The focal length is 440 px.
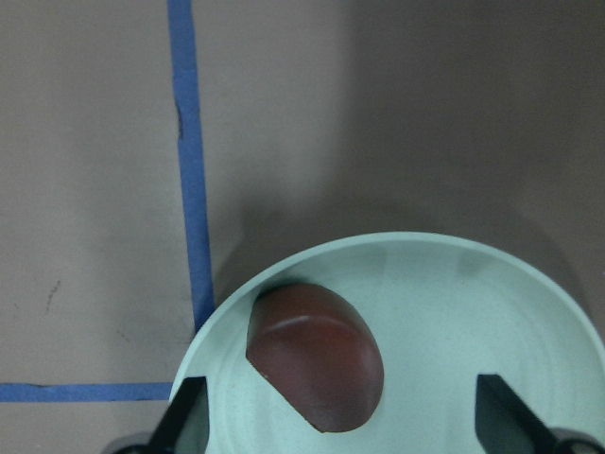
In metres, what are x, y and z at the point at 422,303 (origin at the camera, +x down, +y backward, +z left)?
(0.035, -0.197, -0.052)

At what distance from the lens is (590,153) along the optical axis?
0.610ft

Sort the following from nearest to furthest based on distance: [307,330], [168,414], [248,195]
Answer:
1. [168,414]
2. [307,330]
3. [248,195]

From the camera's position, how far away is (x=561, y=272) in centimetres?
20.0

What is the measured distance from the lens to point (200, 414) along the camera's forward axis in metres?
0.14

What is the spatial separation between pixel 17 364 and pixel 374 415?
17.6cm

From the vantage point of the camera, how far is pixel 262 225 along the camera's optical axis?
0.636 feet

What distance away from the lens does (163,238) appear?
0.20 meters

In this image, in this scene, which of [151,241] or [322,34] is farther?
[151,241]

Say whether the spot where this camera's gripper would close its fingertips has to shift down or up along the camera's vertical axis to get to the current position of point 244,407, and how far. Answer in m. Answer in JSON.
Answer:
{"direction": "down", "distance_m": 0.027}

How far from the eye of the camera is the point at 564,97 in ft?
0.59

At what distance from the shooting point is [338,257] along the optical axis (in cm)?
18.5

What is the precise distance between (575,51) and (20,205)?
242 millimetres

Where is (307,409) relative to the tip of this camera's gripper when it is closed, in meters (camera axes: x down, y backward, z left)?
(0.014, -0.014, 0.011)

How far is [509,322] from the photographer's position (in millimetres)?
196

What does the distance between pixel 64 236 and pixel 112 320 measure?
44 millimetres

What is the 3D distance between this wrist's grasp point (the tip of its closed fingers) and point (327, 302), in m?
0.03

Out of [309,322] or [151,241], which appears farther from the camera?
[151,241]

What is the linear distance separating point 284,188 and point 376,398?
0.10 metres

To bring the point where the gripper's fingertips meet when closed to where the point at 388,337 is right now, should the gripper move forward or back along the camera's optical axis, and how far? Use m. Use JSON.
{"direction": "forward", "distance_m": 0.042}

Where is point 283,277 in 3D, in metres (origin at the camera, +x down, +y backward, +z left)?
(0.022, -0.185, 0.010)

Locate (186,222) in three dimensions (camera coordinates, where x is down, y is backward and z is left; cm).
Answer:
(-0.2, -19.3, 5.3)

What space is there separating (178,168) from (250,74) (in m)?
0.05

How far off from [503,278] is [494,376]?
5.5cm

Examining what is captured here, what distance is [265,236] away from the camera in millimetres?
195

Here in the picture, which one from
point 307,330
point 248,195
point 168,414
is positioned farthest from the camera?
point 248,195

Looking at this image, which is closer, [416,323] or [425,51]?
[425,51]
